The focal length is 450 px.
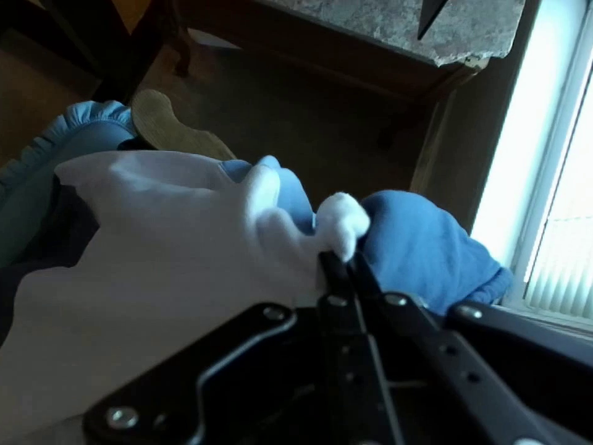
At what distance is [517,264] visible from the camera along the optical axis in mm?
772

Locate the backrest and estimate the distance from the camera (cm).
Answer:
(176,132), 59.0 cm

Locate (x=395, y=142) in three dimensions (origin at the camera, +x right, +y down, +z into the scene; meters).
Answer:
(0.287, -0.234, 1.352)

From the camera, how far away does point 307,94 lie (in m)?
1.317

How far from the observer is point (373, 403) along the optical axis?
0.081 metres

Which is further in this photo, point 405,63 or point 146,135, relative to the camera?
point 405,63

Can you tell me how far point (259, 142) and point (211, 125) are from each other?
14.5 cm

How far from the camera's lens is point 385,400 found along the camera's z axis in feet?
0.269

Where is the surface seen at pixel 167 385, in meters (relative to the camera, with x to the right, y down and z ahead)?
(-0.027, 0.034, 0.092)

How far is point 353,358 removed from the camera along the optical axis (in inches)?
3.79

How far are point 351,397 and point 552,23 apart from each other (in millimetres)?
943

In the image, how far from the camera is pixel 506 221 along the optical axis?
799mm

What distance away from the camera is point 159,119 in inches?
22.92

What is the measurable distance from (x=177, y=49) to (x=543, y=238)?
99.9 centimetres

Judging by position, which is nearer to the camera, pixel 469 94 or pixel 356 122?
pixel 469 94

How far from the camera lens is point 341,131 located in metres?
1.327

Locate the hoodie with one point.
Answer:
[173,235]

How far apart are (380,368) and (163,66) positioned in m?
1.308

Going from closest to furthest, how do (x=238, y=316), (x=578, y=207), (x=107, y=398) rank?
1. (x=107, y=398)
2. (x=238, y=316)
3. (x=578, y=207)
